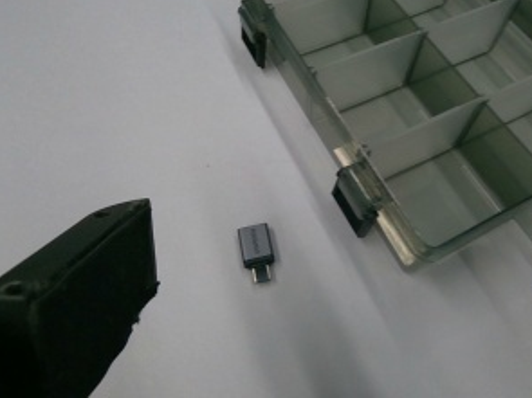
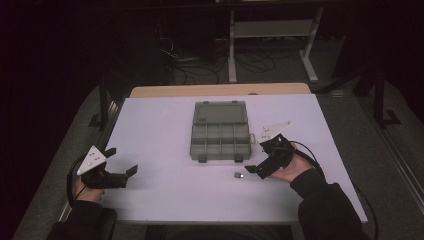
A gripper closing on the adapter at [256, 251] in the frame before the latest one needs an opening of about 1.4 centimetres.
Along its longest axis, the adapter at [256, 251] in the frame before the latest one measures 2.6 centimetres.
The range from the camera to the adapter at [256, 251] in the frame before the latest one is 17.9 centimetres.
